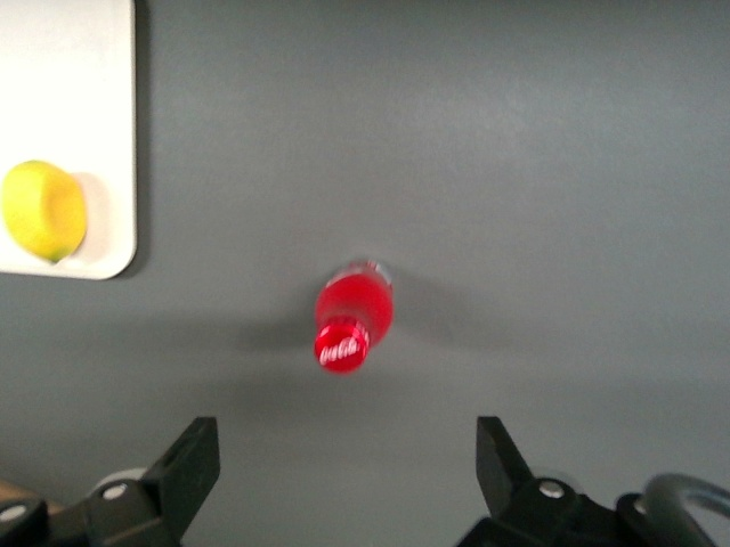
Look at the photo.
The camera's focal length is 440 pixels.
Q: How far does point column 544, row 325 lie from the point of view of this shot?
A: roughly 38.7 centimeters
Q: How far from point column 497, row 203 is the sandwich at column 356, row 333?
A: not in frame
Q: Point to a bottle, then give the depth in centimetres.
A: column 351, row 318, 23.0 centimeters
